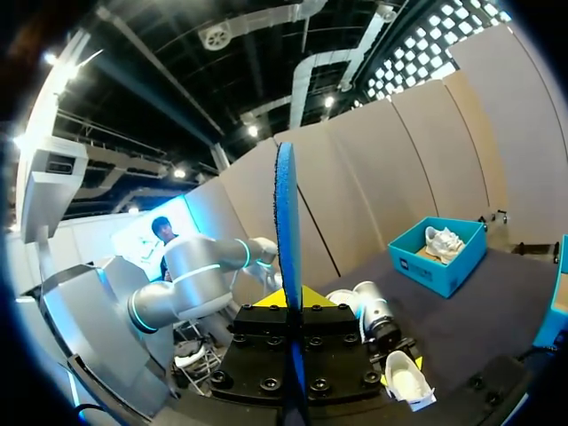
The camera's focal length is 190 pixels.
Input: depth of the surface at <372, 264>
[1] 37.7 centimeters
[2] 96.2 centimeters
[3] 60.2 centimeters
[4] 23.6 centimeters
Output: [2]
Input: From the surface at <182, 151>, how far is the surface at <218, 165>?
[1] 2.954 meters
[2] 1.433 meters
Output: [2]
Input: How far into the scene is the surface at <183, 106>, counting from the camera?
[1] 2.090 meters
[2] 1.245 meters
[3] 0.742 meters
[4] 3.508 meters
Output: [4]
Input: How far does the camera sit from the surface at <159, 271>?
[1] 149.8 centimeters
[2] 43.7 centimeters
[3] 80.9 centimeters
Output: [1]
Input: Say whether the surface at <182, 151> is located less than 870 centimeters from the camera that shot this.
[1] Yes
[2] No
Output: [1]
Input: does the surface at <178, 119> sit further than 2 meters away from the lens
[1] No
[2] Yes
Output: [2]
